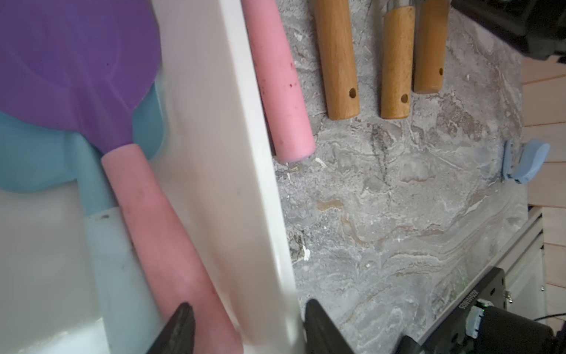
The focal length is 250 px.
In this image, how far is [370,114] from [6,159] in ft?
0.767

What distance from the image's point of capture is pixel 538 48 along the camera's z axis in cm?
19.3

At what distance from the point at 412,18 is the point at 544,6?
0.232 feet

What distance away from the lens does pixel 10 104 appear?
0.077 meters

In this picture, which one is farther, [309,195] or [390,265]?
[390,265]

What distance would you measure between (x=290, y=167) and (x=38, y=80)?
0.451 ft

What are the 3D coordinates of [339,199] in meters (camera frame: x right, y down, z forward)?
(0.043, 0.016, 0.206)

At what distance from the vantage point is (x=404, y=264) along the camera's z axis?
26.7 centimetres

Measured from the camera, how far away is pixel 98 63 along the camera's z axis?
0.090 metres

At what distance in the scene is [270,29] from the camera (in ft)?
0.418

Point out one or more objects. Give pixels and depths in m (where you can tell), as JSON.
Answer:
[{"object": "pink handle", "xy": [168, 252]}, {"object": "light blue shovel", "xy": [15, 152], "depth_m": 0.081}, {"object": "purple shovel", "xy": [33, 41], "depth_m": 0.080}]

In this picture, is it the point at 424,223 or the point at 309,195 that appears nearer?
the point at 309,195

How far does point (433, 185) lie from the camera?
295mm

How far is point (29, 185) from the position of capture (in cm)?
8.3

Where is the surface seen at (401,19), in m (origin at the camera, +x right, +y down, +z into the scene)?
(0.089, -0.113, 0.203)

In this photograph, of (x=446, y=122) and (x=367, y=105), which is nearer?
(x=367, y=105)

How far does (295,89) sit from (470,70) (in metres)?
0.304

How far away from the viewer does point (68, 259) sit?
0.318ft
